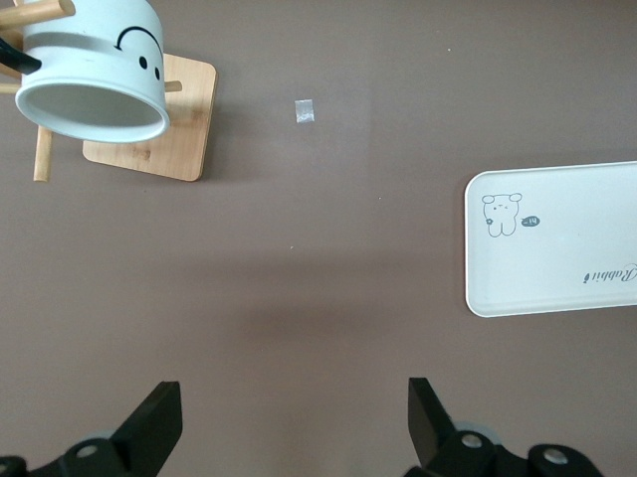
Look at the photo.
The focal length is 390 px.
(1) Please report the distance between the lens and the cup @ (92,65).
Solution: Roughly 24.0 centimeters.
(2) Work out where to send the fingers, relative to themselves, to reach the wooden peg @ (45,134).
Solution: Travel 20.6 centimeters left, 13.5 centimeters up and 14.7 centimeters forward.
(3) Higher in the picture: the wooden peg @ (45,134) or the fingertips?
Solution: The wooden peg @ (45,134) is higher in the picture.
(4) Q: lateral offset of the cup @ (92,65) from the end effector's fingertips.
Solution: 13.4 centimeters left to line up with the cup @ (92,65).
